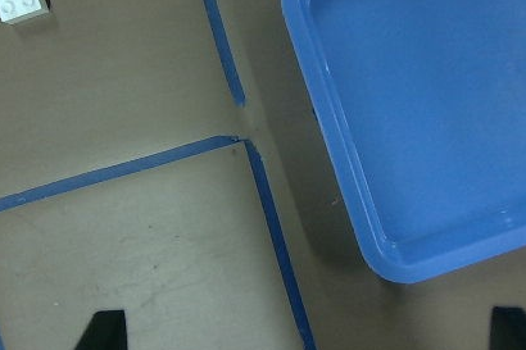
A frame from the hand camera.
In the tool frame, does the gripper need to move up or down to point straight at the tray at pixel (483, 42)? Up.
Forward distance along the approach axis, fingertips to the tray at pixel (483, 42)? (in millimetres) Roughly 339mm.
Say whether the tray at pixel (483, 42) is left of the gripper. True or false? False
